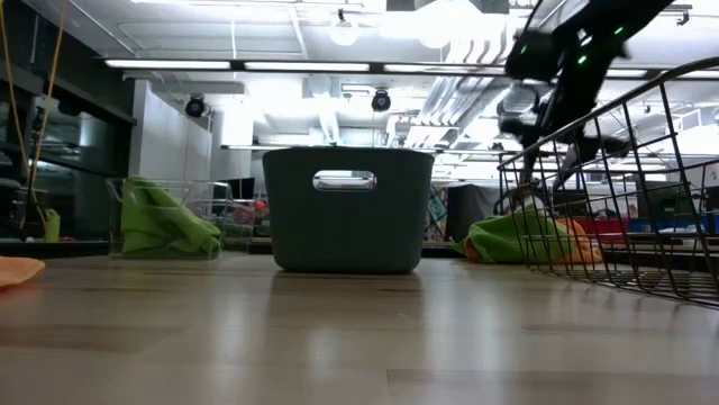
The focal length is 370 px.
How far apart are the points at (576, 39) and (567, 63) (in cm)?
4.3
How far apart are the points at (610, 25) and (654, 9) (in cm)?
6.3
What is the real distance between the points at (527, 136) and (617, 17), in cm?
17.7
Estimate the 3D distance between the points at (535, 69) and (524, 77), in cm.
2.6
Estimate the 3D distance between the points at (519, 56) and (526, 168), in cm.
16.6
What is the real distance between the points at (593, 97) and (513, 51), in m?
0.131
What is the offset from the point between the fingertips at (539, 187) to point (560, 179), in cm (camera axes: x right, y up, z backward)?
2.2, 1.1, 1.9
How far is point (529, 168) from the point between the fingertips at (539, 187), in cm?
4.6
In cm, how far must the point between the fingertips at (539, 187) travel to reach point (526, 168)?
4.9
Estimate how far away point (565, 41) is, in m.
0.525
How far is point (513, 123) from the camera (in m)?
0.541
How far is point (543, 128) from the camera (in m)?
0.548
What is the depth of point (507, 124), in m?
0.541
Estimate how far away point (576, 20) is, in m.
0.486
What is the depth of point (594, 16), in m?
0.478
